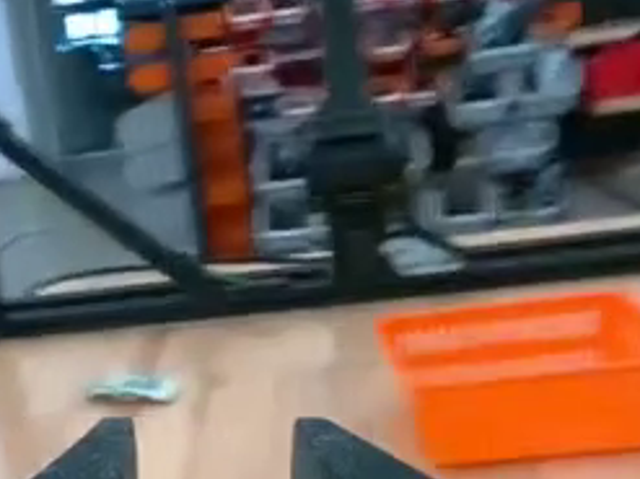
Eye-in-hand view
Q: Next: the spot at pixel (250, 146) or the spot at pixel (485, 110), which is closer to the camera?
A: spot at pixel (485, 110)
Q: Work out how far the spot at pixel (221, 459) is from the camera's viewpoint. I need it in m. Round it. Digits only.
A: 0.5
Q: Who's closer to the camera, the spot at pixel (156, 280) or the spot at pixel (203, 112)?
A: spot at pixel (156, 280)
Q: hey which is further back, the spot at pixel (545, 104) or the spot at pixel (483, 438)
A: spot at pixel (545, 104)
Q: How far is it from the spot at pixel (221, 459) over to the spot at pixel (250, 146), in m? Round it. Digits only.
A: 2.2
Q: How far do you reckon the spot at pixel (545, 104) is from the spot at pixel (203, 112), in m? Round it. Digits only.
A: 1.0
